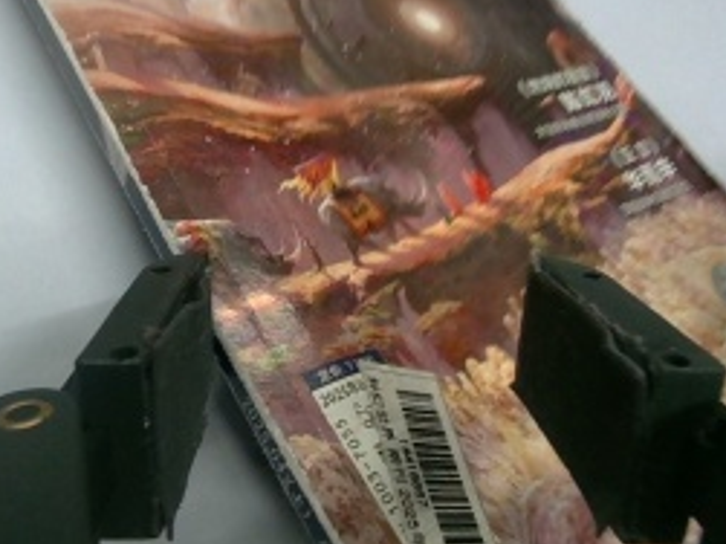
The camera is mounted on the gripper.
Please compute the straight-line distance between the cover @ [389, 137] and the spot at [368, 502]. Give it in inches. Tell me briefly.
About 3.8 in apart.
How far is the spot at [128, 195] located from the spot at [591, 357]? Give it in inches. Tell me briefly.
Roughly 3.5 in.
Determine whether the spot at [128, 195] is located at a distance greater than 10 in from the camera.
No.
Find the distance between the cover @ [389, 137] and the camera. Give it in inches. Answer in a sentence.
The depth is 6.6 in.
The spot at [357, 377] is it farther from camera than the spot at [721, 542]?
Yes.
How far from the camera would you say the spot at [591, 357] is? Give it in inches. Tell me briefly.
Looks like 3.2 in.
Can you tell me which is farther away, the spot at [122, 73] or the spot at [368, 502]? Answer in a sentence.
It's the spot at [122, 73].
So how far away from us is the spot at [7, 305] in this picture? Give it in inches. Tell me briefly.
4.2 in from the camera.
